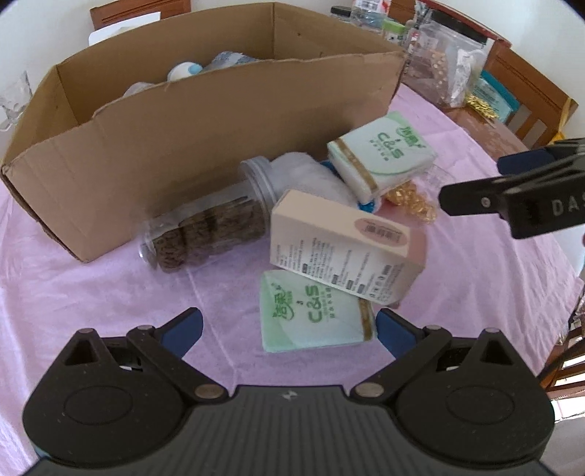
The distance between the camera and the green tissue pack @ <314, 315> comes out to 0.14 meters.
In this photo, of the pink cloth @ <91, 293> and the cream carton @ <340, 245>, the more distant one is the pink cloth.
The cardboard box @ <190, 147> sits 0.14 meters from the camera.
